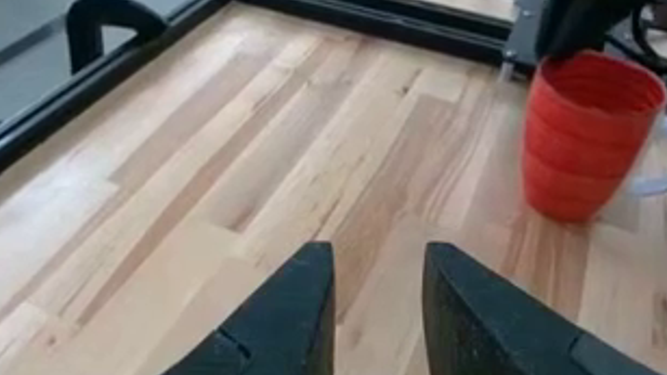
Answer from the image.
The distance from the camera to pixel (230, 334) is 7.4 cm.
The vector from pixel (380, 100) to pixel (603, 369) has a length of 57.2 cm.
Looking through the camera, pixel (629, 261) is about 49.4 cm away.
